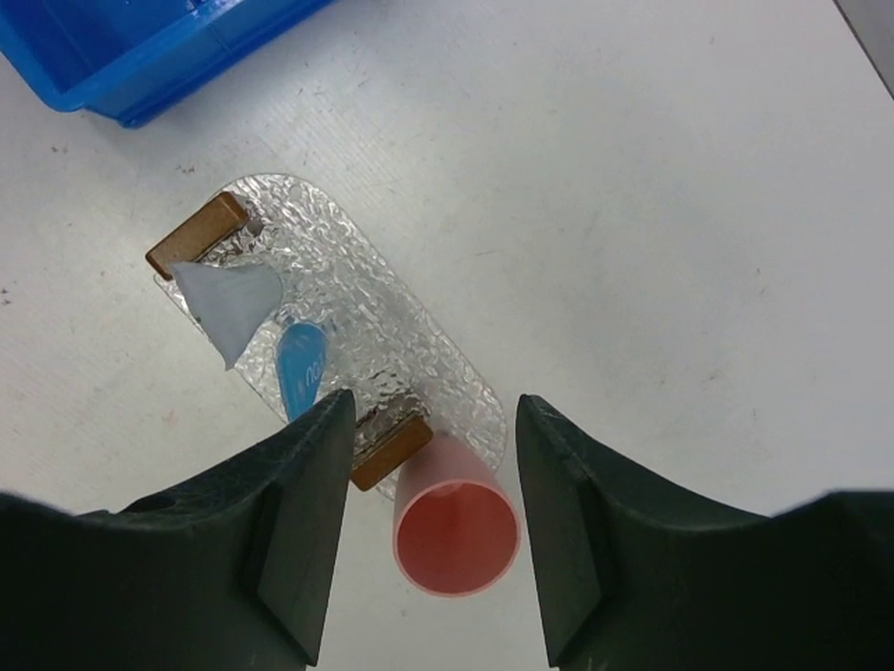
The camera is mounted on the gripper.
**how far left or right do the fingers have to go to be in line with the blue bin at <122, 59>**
16.2 centimetres left

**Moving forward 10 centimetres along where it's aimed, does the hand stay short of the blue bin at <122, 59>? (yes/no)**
Yes

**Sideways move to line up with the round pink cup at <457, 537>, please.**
1.2 centimetres right

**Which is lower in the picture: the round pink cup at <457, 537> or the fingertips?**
The round pink cup at <457, 537>

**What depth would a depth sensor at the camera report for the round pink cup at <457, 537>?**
38.2 centimetres

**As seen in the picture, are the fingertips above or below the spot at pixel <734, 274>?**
Below

